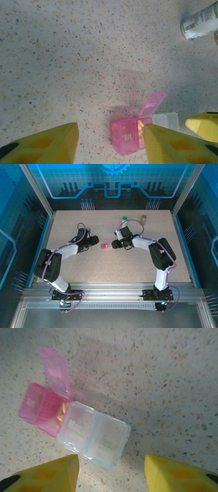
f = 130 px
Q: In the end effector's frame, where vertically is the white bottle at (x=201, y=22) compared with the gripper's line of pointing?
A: 5.9 cm up
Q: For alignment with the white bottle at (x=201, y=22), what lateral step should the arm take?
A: 17.5 cm to the right
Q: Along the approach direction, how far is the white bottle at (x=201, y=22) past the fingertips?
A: 21.7 cm
